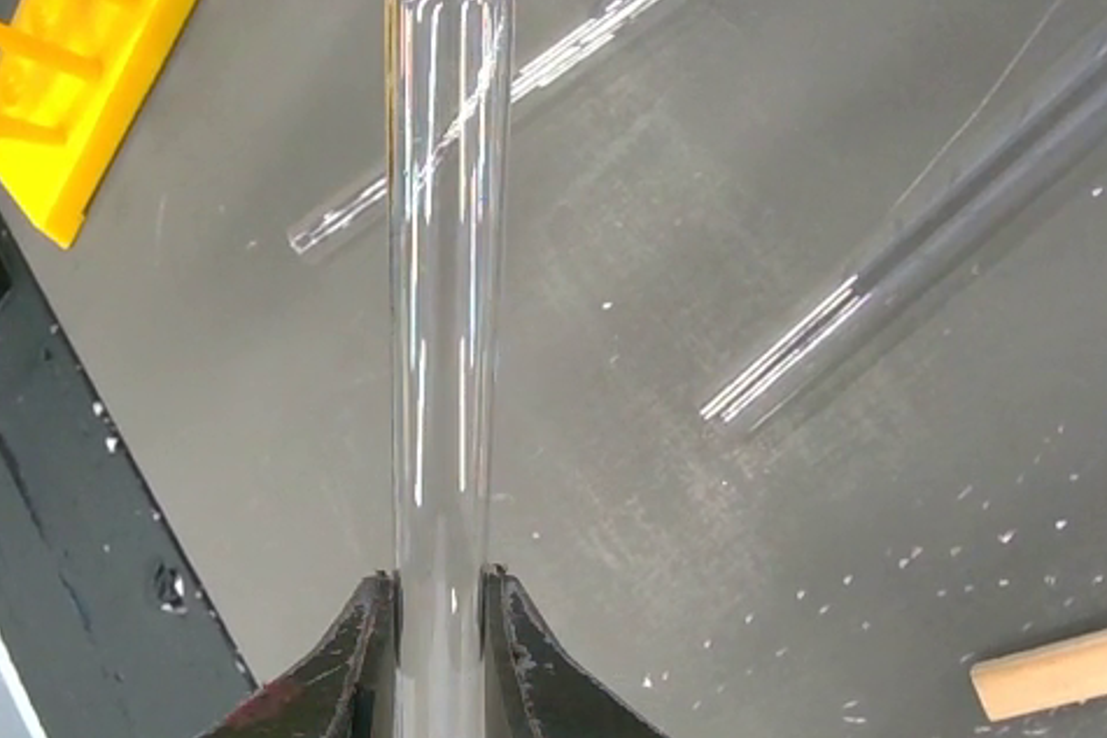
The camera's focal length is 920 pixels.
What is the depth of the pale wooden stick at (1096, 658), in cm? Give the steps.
True span ≈ 1.4 cm
Edge pixels: (1090, 633), (1105, 694)
Span in the image = √((1105 − 1090)² + (694 − 633)²) = 63 px
Depth = focal length × true span ÷ span in the image = 920 × 1.4 ÷ 63 = 20.4 cm
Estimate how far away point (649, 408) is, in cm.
26.5
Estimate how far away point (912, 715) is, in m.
0.23
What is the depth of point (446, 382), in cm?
11.9
